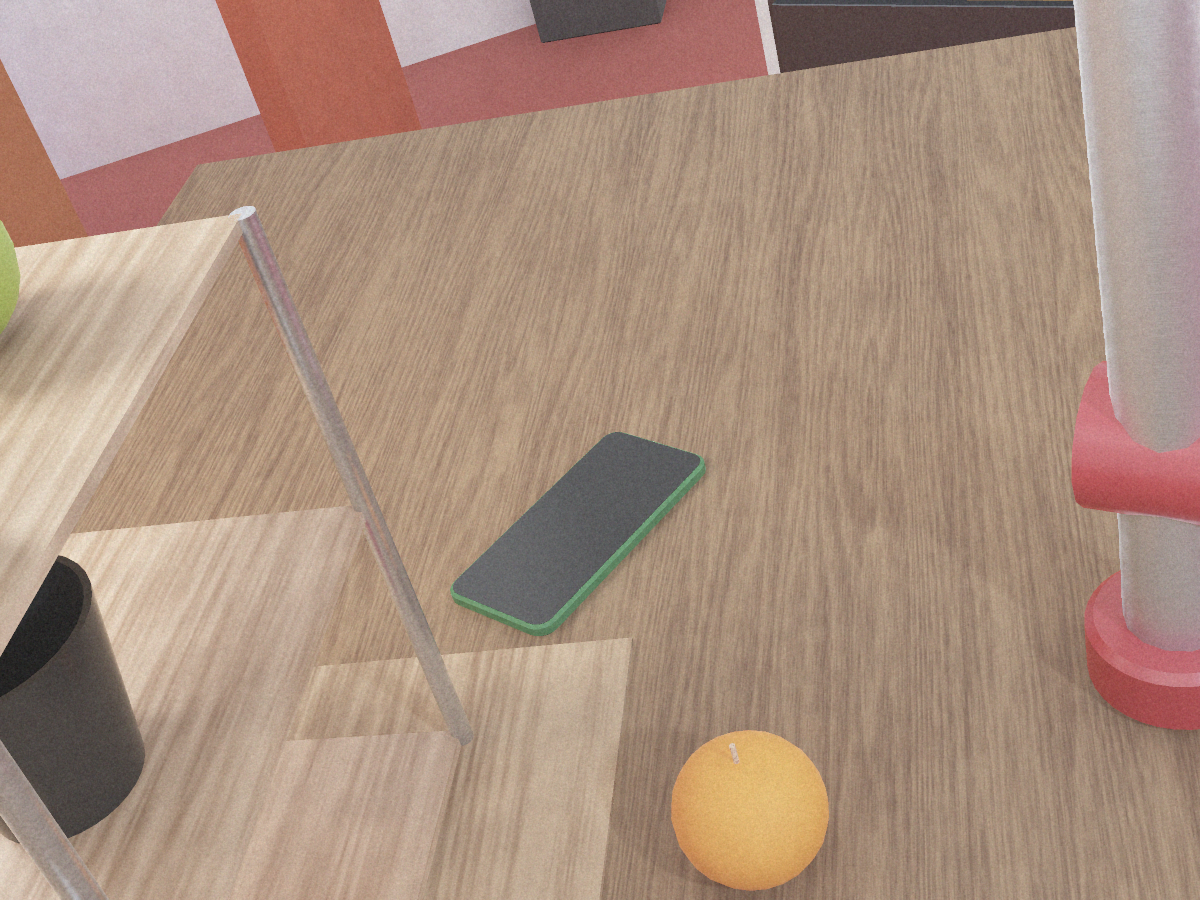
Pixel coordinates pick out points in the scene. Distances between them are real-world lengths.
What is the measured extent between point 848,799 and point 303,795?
0.264 m

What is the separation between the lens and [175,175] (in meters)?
3.219

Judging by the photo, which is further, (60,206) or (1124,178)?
(60,206)

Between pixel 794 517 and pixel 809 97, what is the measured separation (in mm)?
500

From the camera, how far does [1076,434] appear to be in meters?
0.634

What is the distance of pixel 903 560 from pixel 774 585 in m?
0.067

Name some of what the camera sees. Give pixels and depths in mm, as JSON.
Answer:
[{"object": "phone", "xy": [577, 533], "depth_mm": 881}]

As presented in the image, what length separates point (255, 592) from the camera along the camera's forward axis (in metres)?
0.665

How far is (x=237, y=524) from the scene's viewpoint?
706 millimetres

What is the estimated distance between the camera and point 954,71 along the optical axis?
4.017ft

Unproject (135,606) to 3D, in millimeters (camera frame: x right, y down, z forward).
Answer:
(-198, 67, 677)

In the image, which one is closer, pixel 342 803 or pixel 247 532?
pixel 247 532

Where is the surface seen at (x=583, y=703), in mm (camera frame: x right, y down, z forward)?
(-8, 125, 786)

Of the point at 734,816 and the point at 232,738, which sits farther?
the point at 734,816

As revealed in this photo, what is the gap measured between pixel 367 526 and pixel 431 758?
0.140m

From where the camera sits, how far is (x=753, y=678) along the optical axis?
776mm

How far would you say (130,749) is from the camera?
586 mm

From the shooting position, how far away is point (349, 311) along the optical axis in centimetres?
115.2
